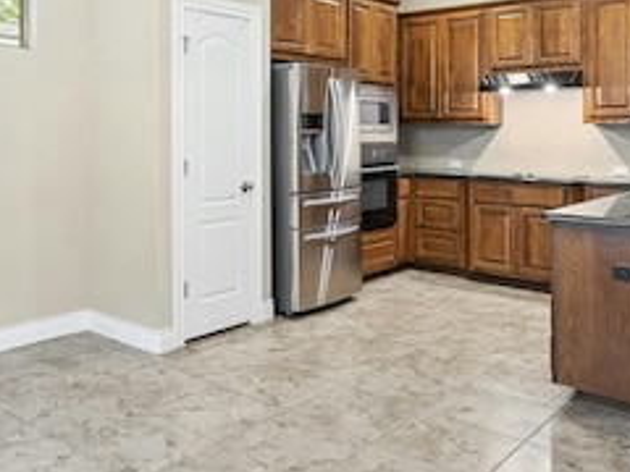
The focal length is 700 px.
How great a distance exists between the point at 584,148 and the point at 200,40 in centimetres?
379

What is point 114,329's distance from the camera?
455 centimetres

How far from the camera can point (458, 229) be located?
21.7 ft

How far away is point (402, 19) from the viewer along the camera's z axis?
22.7ft

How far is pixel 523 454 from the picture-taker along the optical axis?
323 centimetres

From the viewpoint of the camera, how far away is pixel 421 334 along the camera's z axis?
4916 mm

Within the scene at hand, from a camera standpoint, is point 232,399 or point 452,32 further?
point 452,32

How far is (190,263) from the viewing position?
14.7 ft

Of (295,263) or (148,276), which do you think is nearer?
(148,276)

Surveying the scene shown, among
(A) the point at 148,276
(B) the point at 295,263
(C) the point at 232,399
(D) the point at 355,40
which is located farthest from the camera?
(D) the point at 355,40

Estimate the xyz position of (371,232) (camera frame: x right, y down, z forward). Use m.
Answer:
(0.45, -0.07, 6.34)

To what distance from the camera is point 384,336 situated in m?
4.82

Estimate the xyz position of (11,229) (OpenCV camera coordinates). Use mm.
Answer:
(-1878, -47, 4159)

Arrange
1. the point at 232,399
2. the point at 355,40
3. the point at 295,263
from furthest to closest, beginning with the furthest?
the point at 355,40 → the point at 295,263 → the point at 232,399

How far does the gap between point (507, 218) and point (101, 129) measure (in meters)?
3.58

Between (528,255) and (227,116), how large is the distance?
9.80 ft

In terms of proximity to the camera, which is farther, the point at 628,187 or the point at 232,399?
the point at 628,187

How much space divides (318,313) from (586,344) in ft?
6.86

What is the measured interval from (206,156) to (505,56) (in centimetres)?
327

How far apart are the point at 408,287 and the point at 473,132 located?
1854 mm

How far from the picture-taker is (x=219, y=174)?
4636mm

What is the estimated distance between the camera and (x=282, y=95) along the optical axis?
503 cm

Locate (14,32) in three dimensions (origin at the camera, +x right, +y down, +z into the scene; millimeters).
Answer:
(-1906, -1285, 4106)
